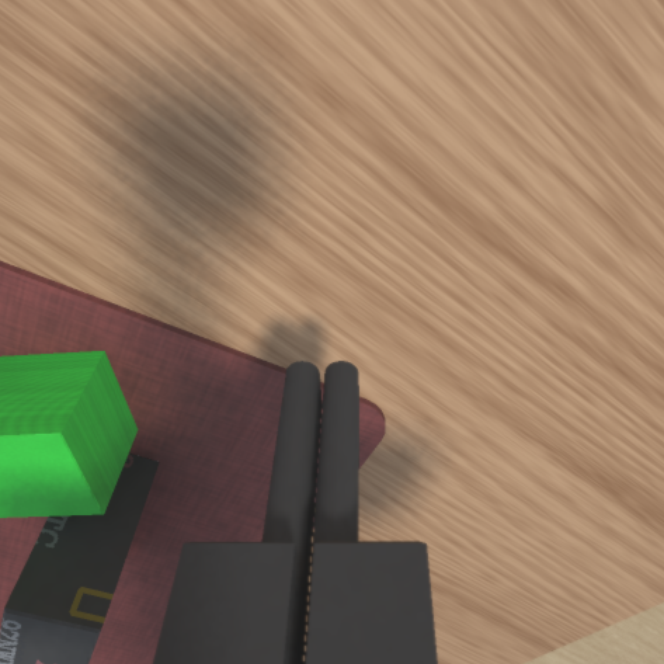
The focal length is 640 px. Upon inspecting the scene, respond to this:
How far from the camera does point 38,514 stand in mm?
196

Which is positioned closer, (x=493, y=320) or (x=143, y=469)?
(x=493, y=320)

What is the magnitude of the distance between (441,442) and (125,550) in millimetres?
108

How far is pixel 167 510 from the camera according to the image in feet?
0.820

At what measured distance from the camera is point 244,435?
0.222 m

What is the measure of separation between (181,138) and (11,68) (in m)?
0.041

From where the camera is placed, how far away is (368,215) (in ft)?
0.557

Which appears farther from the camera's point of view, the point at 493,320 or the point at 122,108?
the point at 493,320

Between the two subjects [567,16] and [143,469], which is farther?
[143,469]

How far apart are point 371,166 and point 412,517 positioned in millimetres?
145

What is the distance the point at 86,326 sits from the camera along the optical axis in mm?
195

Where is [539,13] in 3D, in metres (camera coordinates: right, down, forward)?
(0.045, -0.069, 0.137)

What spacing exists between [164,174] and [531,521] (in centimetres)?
18.4

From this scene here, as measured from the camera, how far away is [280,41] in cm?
14.4

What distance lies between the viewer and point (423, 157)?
159 millimetres

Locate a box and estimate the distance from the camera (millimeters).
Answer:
(66, 598), 186 millimeters

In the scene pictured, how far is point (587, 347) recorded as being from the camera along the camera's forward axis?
193 millimetres

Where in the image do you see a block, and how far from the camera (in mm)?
(45, 435), 174 mm

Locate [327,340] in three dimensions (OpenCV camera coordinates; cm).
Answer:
(-0.1, 0.3, 19.7)
